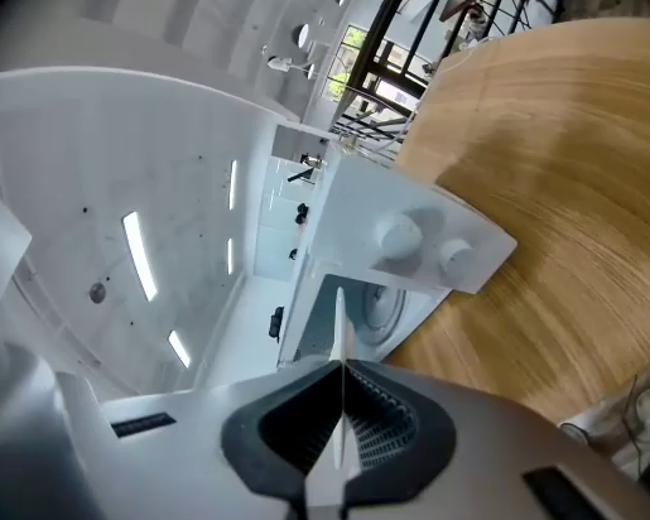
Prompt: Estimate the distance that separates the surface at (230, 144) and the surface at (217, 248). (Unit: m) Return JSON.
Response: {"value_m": 2.87}

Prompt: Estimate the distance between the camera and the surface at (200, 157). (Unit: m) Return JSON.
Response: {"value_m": 3.46}

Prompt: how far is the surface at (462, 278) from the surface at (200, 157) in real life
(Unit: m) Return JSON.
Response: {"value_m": 4.84}

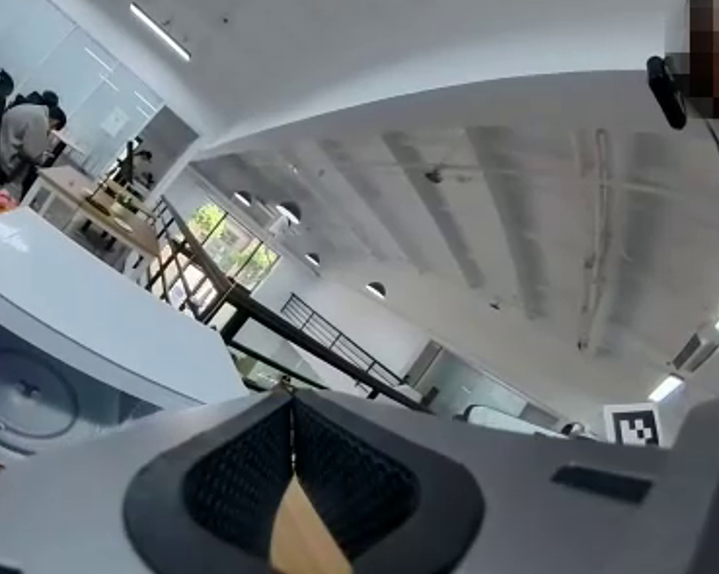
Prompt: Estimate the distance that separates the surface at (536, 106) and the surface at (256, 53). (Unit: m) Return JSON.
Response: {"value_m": 4.06}

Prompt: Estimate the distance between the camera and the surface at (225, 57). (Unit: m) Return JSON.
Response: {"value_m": 3.49}

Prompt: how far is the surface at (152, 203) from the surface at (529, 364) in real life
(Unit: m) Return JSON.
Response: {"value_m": 7.68}

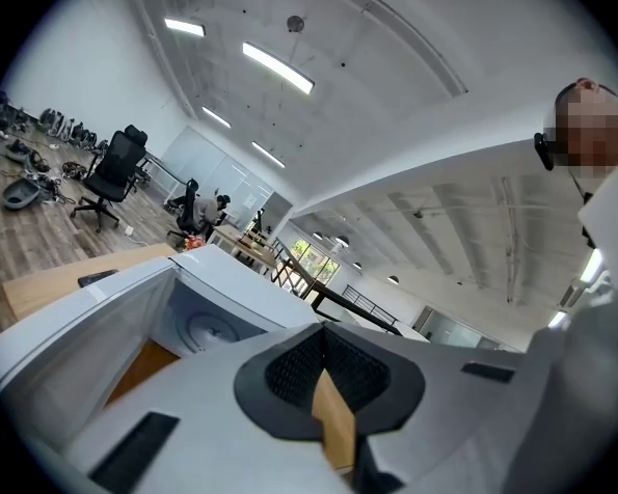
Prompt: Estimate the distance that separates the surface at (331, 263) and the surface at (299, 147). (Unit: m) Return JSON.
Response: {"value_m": 4.43}

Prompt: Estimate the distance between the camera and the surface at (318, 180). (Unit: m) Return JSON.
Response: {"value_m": 4.89}

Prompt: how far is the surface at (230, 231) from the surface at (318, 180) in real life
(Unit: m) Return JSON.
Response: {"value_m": 3.69}

